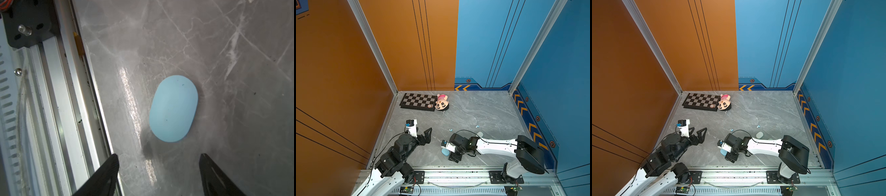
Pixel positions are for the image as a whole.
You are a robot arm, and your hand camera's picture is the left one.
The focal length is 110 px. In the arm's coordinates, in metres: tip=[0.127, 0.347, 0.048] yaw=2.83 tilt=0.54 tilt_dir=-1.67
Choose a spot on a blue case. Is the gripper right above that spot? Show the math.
Blue case: at (173, 108)
Going straight down, the gripper lands at: (161, 143)
Gap right in the image: about 0.013 m
Gap up in the image: about 0.039 m
Image right, in the arm's axes = (cos(yaw), sin(yaw)) = (cos(2.83), sin(2.83)) = (-0.952, 0.307)
Image up, in the arm's axes = (-sin(yaw), cos(yaw)) = (-0.307, -0.952)
Move = gap right * image right + gap up * image up = 0.013 * (-0.952, 0.307) + 0.039 * (-0.307, -0.952) = (-0.024, -0.033) m
Goal = tip + move = (0.127, 0.347) + (-0.024, -0.033) = (0.103, 0.314) m
Length of the move = sqrt((-0.024)^2 + (-0.033)^2) = 0.041 m
Lined up (within 0.02 m)? 0.041 >= 0.02, so no
